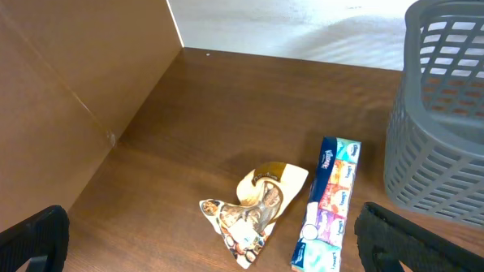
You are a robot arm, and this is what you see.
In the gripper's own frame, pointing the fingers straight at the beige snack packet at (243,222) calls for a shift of 0.034 meters to the right and 0.306 meters down.
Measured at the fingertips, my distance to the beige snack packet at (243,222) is 0.424 meters.
